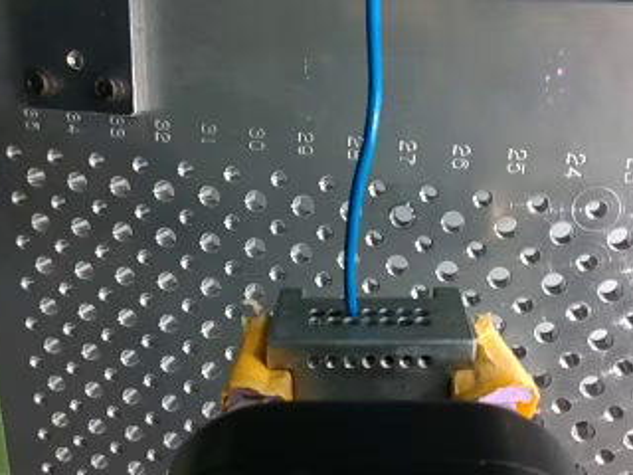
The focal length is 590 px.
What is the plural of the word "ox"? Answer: Oxen
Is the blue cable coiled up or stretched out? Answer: The blue cable is stretched out, with only a slight bend.
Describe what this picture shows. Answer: A blue cable runs down to a dark grey block with small holes, held between yellowish pads in front of a numbered metal plate with many holes.
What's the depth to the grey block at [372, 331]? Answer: About 4.6in.
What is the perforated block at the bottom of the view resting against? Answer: A metal plate full of holes
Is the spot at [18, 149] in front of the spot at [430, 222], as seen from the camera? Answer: no
